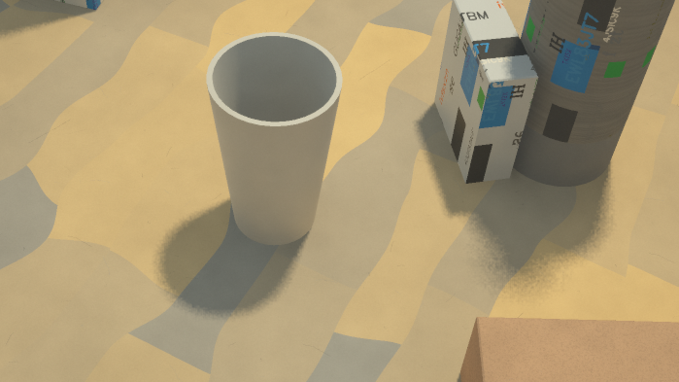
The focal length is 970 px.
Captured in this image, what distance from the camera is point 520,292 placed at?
55.5 cm

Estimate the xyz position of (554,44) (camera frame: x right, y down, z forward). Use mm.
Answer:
(119, -81, 534)

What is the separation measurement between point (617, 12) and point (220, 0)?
12.25 inches

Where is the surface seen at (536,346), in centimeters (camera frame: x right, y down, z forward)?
(9.6, 7.6, 46.7)

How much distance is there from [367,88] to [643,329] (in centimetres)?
26.2

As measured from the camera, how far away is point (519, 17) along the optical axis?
0.713 meters

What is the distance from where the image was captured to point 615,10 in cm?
50.0

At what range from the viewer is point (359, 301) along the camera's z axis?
545 millimetres

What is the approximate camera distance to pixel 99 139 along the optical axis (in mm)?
614

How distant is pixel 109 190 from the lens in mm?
588

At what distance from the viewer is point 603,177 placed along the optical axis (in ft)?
2.019

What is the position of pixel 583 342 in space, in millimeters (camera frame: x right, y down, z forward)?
(119, 74, 470)

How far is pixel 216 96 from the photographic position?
19.18 inches

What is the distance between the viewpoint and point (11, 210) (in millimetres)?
574

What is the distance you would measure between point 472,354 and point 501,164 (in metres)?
0.154

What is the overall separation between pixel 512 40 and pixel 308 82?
12.4 cm
